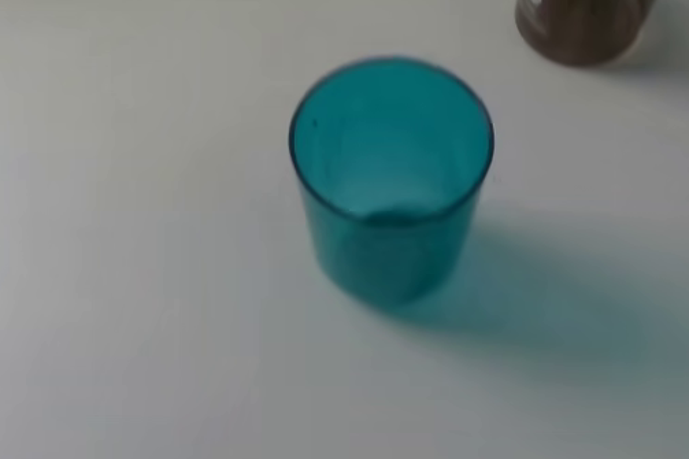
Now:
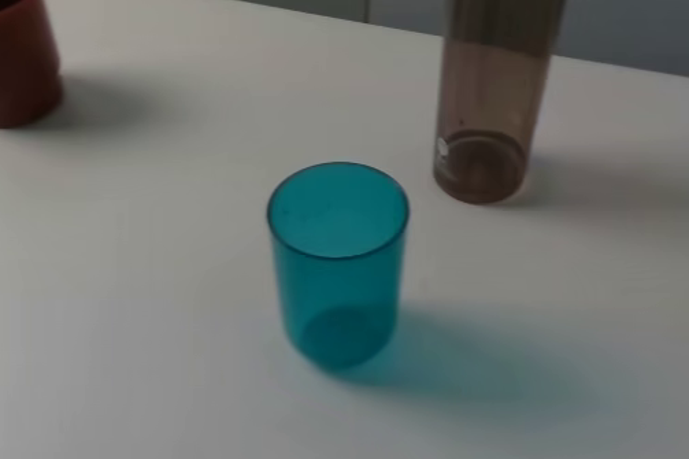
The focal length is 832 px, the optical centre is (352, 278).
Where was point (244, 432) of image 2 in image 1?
[267, 387]
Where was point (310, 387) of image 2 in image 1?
[347, 328]
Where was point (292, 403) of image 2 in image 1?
[325, 350]
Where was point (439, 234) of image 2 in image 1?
[518, 111]
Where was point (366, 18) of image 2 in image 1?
out of view
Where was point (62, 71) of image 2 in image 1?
out of view
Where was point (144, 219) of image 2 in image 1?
[138, 76]
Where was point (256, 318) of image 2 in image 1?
[282, 228]
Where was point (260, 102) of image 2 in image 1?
out of view
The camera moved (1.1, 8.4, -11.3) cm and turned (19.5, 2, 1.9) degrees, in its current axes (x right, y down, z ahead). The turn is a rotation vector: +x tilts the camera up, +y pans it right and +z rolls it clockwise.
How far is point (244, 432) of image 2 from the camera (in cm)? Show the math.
Match in image 1: (267, 387)
Lens distortion: small
With the camera's turn undone = (267, 387) rotated by (-19.5, -2, -1.9) degrees = (235, 706)
Disparity in y = 706 − 432 = 274 px
Pixels from centre = 706 − 278 = 428 px
Depth = (focal length × move down − pixels from centre × move ahead) / disparity = (832 × 8.4 − 428 × (-11.3)) / 274 = (6988.8 − (-4836.4)) / 274 = 11825.2 / 274 = 43.2 cm
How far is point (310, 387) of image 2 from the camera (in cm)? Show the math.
Match in image 1: (347, 328)
Lens distortion: small
With the camera's turn undone = (347, 328) rotated by (-19.5, -2, -1.9) degrees = (323, 631)
Disparity in y = 631 − 387 = 244 px
Pixels from centre = 631 − 278 = 353 px
Depth = (focal length × move down − pixels from centre × move ahead) / disparity = (832 × 8.4 − 353 × (-11.3)) / 244 = (6988.8 − (-3988.9)) / 244 = 10977.7 / 244 = 45.0 cm
